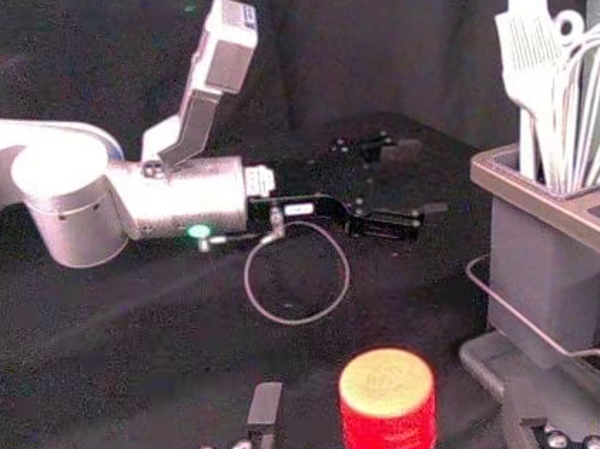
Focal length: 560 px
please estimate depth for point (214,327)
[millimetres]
482
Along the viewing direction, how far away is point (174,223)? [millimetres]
411
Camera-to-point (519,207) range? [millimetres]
303
